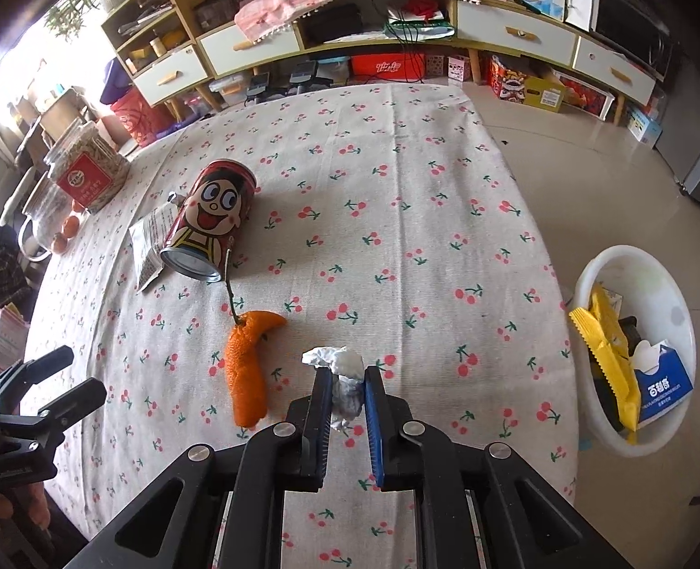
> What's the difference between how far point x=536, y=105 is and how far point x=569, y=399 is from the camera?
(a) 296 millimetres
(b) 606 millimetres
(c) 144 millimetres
b
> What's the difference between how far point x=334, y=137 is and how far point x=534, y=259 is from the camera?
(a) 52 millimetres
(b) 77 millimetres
b
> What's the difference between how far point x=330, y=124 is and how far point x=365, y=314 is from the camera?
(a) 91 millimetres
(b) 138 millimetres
a
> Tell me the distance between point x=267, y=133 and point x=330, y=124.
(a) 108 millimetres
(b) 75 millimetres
b
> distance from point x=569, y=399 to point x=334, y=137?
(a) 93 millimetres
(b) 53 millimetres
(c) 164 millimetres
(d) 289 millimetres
d
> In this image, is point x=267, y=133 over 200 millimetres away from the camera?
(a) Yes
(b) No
a
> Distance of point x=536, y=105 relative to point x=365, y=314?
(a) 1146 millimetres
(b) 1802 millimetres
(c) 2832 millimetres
a
